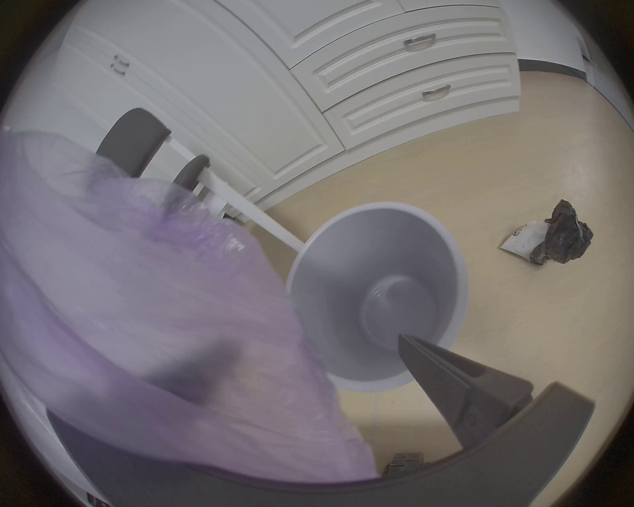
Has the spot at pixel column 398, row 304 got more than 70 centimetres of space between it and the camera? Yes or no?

no

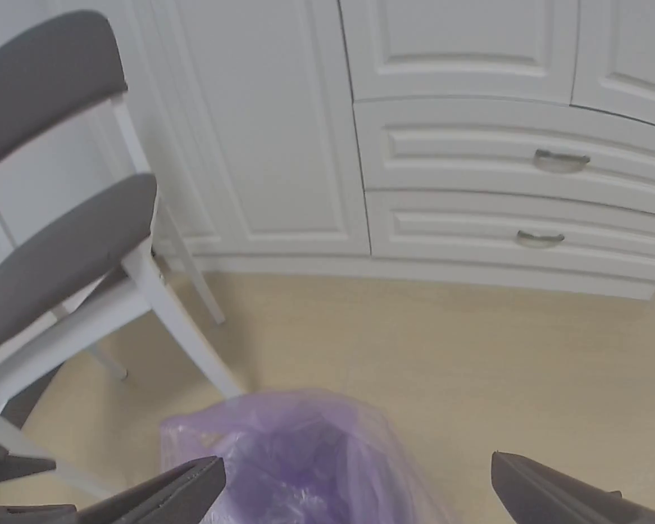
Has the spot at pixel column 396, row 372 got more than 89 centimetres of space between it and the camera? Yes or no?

no

